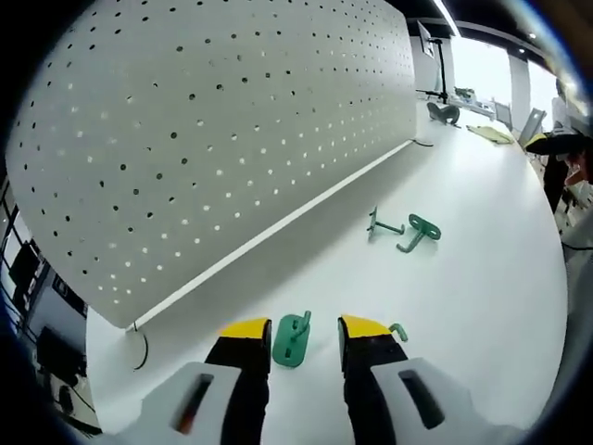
Point (243, 277) lies at roughly 199 millimetres from the camera.
Seen from the camera, point (441, 216) lies further off than point (145, 298) by about 53 millimetres.
From the lens, point (347, 93) is about 222 millimetres away.
The z-distance from the camera to point (318, 336) is 139 millimetres.
Relative to the camera, point (452, 311) sits at a depth of 122 millimetres.
The segment joining point (452, 311) and point (347, 93) has a length of 288 millimetres.
The depth of point (207, 95) is 126 millimetres.
